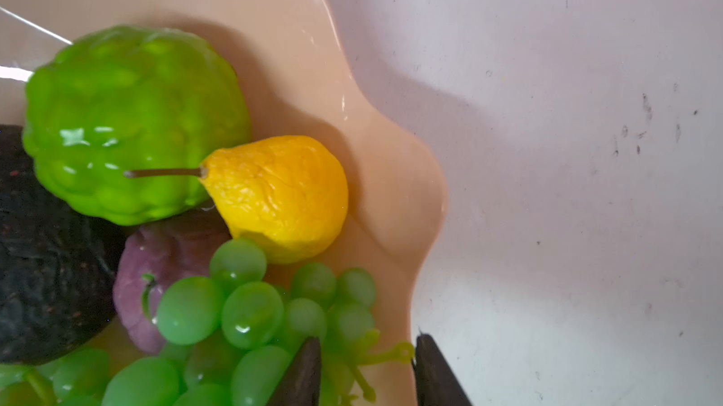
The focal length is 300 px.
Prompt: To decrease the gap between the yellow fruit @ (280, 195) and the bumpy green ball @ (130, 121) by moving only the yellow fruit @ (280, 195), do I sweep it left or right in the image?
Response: left

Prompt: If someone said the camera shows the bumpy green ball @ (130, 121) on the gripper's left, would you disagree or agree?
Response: agree

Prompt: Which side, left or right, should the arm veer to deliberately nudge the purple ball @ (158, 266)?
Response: left

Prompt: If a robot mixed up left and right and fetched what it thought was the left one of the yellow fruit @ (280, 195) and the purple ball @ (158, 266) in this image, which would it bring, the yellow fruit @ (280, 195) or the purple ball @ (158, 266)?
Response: the yellow fruit

